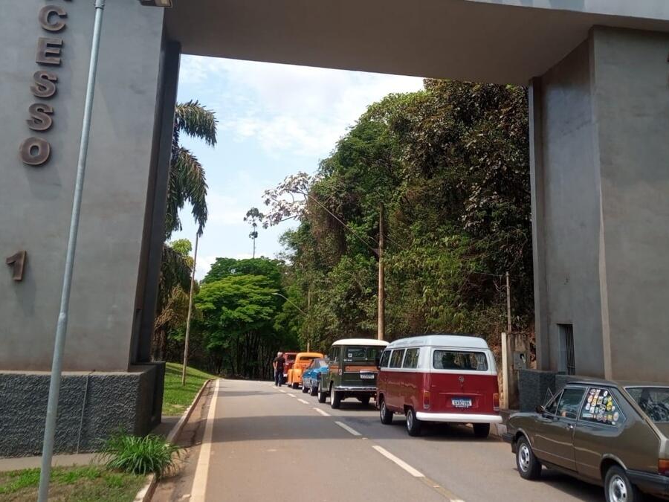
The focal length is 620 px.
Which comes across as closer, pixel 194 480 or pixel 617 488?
pixel 617 488

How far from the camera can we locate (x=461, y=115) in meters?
21.7

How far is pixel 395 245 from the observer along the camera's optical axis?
33039 millimetres

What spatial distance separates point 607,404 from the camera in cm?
727

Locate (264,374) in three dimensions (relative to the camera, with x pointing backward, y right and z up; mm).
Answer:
(-69120, -7624, -13530)

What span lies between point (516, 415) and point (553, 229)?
7025 mm

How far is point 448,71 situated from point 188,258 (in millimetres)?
30703

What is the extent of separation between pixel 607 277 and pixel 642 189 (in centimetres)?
216

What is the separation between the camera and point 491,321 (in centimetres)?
2256

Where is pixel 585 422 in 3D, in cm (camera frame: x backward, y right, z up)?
(-749, 309, -212)

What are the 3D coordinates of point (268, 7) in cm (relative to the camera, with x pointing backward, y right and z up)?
(-1383, -143, 535)

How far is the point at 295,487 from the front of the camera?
332 inches

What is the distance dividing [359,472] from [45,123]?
8.48 m

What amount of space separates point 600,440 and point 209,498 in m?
4.82

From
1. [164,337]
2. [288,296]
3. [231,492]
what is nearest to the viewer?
[231,492]

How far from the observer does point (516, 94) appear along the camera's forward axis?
20.5 meters

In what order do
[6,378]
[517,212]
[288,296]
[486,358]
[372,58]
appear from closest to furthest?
[6,378] → [486,358] → [372,58] → [517,212] → [288,296]

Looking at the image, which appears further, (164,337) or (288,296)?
(288,296)

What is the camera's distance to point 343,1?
528 inches

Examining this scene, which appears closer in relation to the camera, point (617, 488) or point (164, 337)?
point (617, 488)

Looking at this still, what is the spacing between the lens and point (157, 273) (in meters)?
14.6

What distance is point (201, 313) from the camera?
5740 cm

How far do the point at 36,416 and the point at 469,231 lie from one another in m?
14.8
